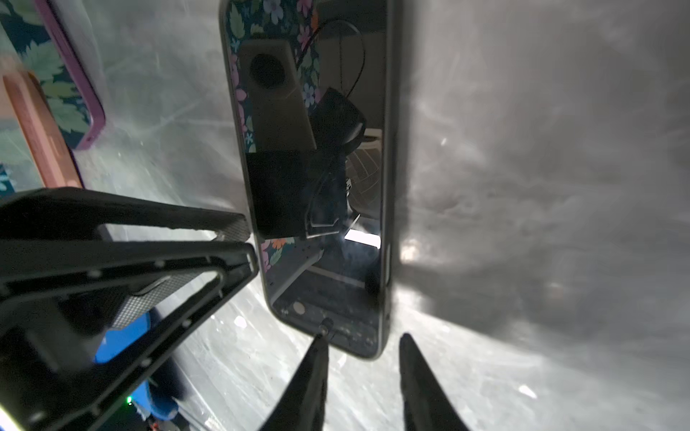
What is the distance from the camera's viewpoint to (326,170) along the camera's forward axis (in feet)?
0.316

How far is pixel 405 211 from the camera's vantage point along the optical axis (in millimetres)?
95

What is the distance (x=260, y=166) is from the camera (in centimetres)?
10.6

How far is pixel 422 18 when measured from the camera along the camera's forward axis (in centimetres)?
7.4

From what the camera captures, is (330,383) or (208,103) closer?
(208,103)

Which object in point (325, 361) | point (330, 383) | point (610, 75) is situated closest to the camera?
point (610, 75)

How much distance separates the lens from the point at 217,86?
120mm

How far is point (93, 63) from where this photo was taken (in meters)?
0.165

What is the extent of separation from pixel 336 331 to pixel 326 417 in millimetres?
90

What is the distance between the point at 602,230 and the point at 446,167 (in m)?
0.047

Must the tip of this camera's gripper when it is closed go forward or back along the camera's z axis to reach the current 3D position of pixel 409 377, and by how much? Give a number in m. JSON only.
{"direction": "back", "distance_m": 0.021}

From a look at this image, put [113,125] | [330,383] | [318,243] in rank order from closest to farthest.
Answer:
[318,243], [330,383], [113,125]

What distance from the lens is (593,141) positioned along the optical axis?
0.065m

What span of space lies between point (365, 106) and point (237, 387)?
25.1 centimetres

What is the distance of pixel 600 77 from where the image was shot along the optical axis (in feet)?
0.201

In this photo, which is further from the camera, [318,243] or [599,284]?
[318,243]

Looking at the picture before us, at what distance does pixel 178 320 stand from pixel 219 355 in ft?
0.482

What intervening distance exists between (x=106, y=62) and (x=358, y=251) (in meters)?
0.205

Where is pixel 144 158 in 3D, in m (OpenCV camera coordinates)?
(-0.154, -0.033, 0.172)

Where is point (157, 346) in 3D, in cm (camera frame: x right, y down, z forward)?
(-7.8, 5.0, 9.3)

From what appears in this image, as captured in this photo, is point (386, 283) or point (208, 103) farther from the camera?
point (208, 103)

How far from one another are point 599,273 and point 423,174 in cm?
6.0

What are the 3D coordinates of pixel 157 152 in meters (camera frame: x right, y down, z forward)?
(-0.136, -0.035, 0.162)

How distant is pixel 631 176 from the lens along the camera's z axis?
64mm

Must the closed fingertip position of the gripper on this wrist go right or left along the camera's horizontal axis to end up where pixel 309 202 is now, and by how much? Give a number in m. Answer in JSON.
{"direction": "left", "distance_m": 0.021}

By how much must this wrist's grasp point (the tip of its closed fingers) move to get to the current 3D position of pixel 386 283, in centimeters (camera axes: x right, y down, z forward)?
(1.3, -2.0, 1.0)

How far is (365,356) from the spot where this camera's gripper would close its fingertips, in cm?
2.5
